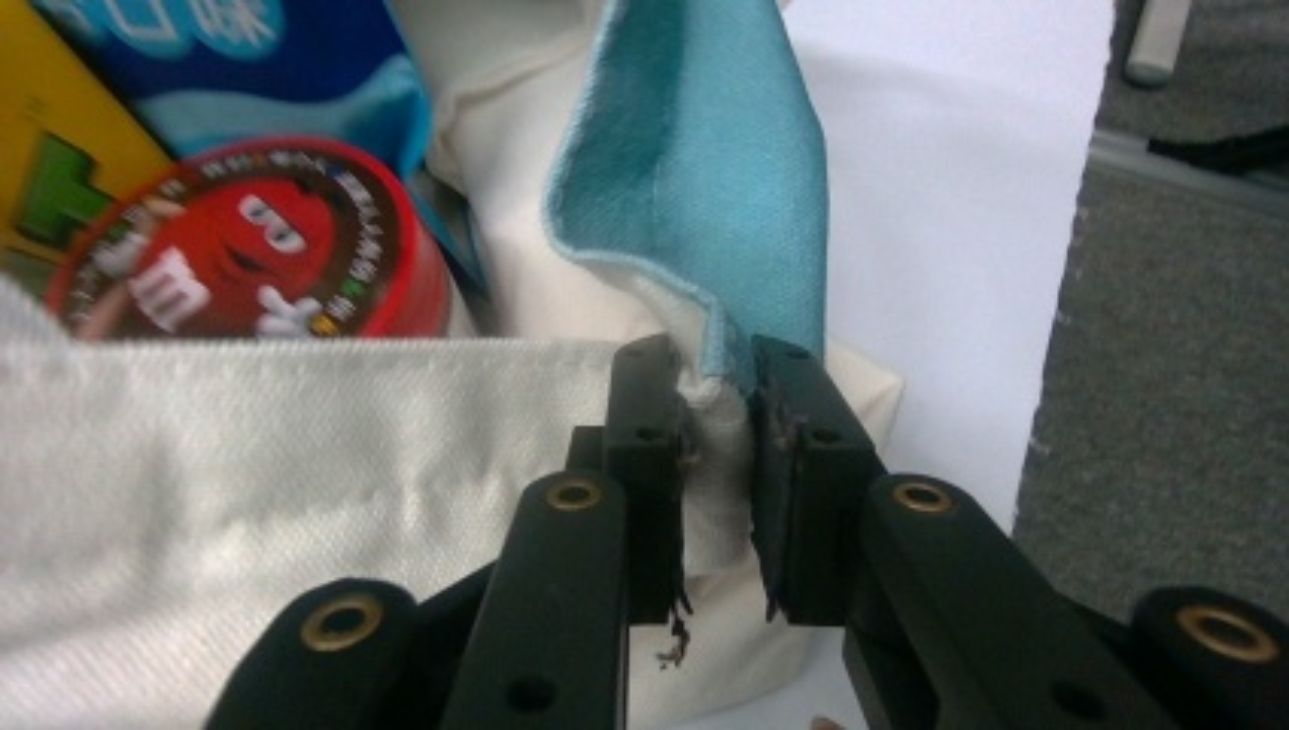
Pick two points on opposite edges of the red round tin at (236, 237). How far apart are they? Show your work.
Real size ~ 6.3 cm
Endpoints: (79, 239), (429, 236)
Size in the image = sqrt((429 - 79)**2 + (239 - 236)**2) = 350 px
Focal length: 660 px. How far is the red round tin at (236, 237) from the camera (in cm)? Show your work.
Distance = focal length * real size / size in the image = 660 * 6.3 / 350 = 11.9 cm
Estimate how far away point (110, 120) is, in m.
0.12
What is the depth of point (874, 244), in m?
0.21
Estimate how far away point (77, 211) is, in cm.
12.3
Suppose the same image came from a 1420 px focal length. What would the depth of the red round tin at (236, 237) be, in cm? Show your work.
Distance = focal length * real size / size in the image = 1420 * 6.3 / 350 = 25.6 cm
